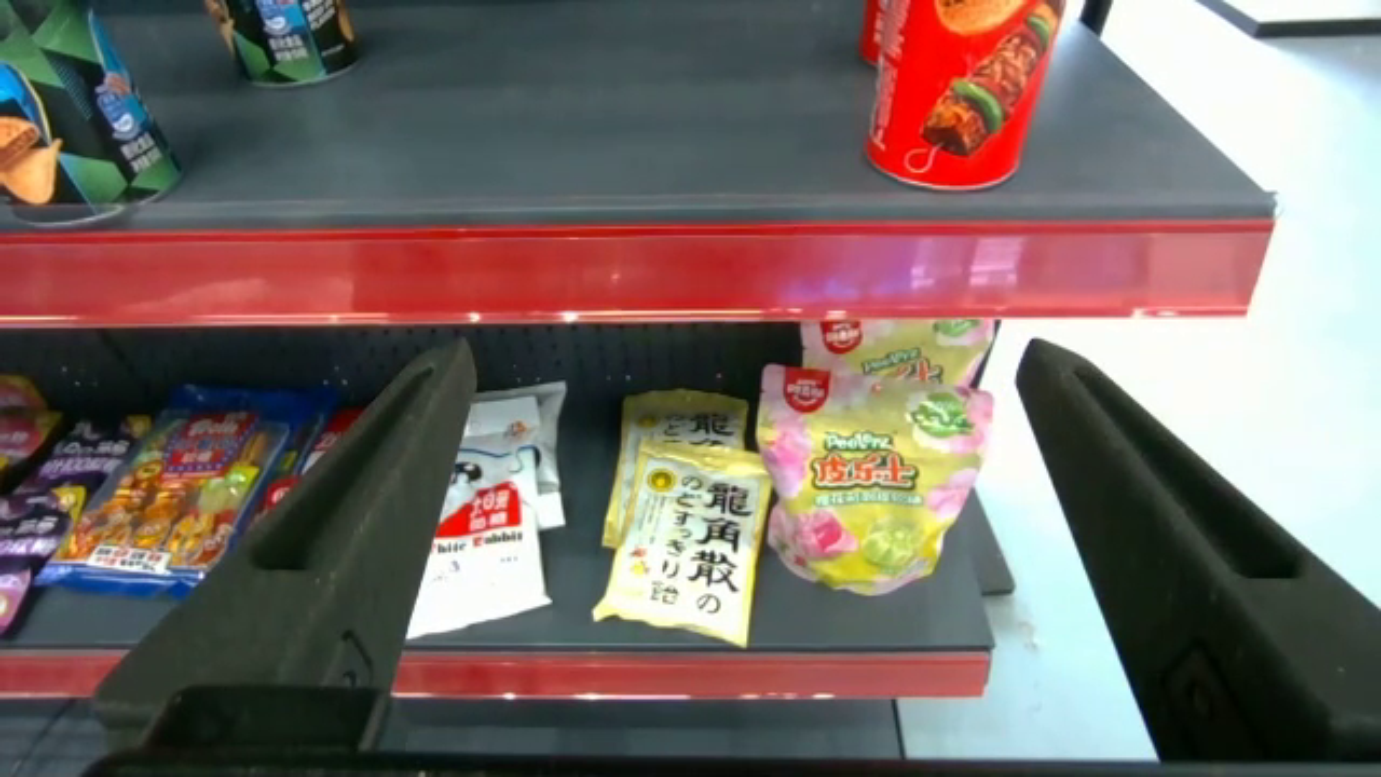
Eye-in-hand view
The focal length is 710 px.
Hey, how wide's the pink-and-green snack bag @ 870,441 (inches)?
6.4in or so.
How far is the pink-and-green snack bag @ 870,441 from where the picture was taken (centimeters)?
Roughly 56.7cm from the viewpoint.
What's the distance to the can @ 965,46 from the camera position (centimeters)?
I'd estimate 25.6cm.
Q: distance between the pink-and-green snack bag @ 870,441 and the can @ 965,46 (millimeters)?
They're about 356mm apart.
